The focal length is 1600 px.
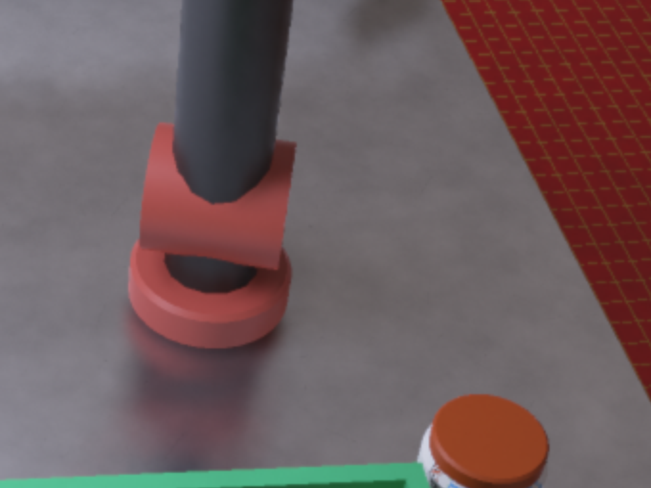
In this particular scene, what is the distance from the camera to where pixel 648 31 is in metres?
2.796

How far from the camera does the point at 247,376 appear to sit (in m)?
1.171

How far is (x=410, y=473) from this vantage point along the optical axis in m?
0.962

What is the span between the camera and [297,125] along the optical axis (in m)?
1.405

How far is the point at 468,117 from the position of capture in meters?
1.444

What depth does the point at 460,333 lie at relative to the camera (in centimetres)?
123.4

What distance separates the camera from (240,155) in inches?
42.70

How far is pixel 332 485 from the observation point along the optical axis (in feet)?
3.116

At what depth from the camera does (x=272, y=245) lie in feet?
3.705
